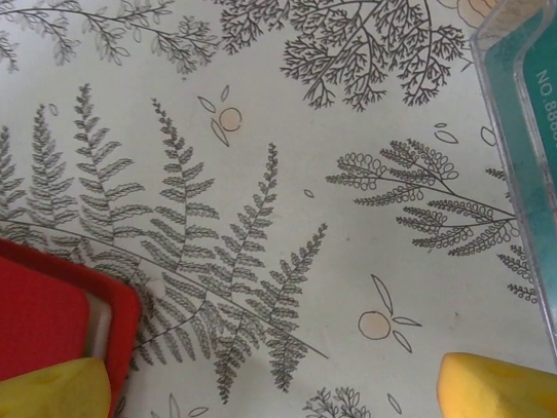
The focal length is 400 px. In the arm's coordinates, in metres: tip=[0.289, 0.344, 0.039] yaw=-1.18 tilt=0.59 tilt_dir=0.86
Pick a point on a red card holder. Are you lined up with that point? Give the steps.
Red card holder: at (11, 300)
Where the gripper would land: (296, 353)
Offset right in the picture: about -0.087 m
Offset up in the picture: about 0.016 m
Picture right, in the arm's axes = (cos(yaw), sin(yaw)) = (cos(-1.18), sin(-1.18)) = (0.381, -0.925)
Picture up, in the arm's axes = (-sin(yaw), cos(yaw)) = (0.925, 0.381)
Move = offset right * picture right + offset up * picture up = -0.087 * (0.381, -0.925) + 0.016 * (0.925, 0.381) = (-0.018, 0.087) m
Target = tip + move = (0.289, 0.344) + (-0.018, 0.087) = (0.271, 0.431) m
Distance to move = sqrt((-0.018)^2 + 0.087^2) = 0.089 m
Lined up (within 0.02 m)? 0.089 >= 0.02, so no
